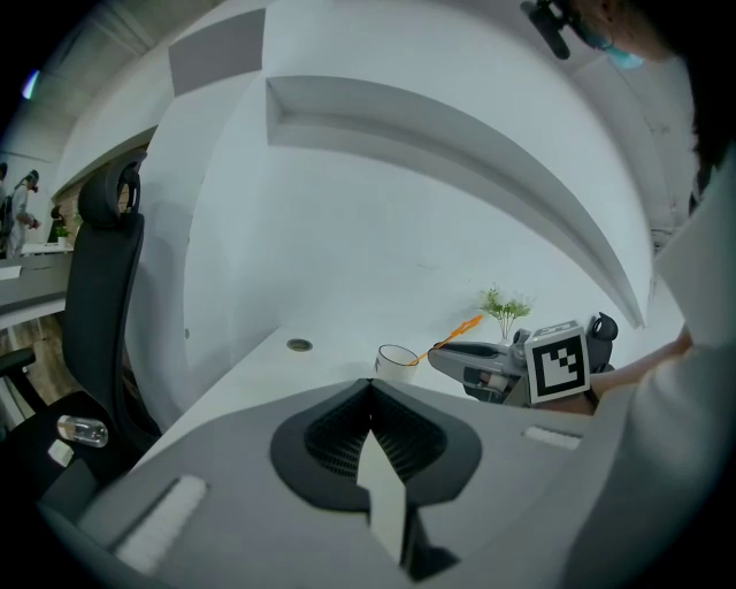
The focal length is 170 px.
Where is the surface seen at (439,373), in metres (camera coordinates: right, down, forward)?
(0.203, 0.227, 0.449)

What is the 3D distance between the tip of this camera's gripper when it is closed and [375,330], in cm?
43.3

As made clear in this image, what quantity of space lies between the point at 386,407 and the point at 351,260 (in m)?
0.448

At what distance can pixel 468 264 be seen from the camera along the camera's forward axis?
0.528 m

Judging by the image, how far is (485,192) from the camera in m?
0.493

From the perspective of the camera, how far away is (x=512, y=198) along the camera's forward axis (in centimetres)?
50.1

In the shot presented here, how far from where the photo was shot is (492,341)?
22.99 inches

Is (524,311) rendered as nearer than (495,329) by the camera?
Yes

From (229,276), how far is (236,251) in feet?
0.262

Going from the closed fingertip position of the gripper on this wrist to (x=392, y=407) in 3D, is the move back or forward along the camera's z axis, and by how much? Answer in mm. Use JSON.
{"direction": "back", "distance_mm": 28}

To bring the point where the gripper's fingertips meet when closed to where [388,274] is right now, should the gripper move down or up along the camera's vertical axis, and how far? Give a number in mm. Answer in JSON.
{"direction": "up", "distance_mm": 112}

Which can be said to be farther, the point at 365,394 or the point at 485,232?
the point at 485,232

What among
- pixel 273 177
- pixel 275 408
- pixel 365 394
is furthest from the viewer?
pixel 273 177

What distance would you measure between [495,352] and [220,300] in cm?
65.1

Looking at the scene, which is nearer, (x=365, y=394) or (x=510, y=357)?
(x=365, y=394)

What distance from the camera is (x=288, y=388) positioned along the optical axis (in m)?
0.275

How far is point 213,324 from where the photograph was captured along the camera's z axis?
0.397 metres

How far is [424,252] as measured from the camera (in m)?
0.512

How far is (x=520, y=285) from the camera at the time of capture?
55.7 centimetres

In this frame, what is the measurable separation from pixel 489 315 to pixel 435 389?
0.377 m

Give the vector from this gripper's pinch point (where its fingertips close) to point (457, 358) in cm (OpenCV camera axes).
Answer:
(10.3, 2.8, 8.6)

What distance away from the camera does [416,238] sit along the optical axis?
19.83 inches

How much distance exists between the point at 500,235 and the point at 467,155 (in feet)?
1.013

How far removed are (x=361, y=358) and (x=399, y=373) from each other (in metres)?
0.188

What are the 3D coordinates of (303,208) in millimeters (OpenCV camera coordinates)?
(-194, -252, 467)

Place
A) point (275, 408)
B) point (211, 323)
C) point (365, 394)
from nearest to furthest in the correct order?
point (275, 408) → point (365, 394) → point (211, 323)

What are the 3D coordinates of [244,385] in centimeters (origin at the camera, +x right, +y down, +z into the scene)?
(-21.4, 16.0, 24.2)
